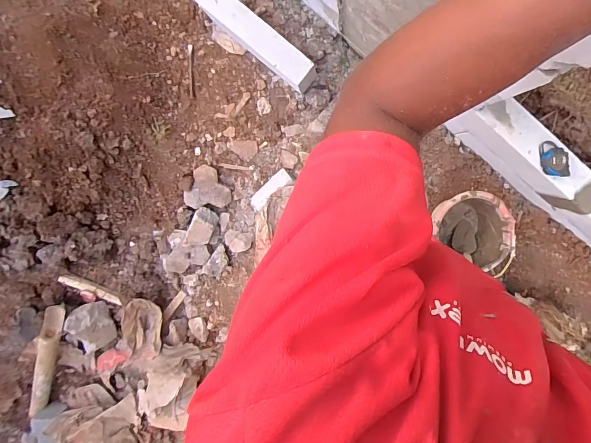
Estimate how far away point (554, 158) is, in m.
1.008
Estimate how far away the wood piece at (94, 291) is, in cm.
159.0
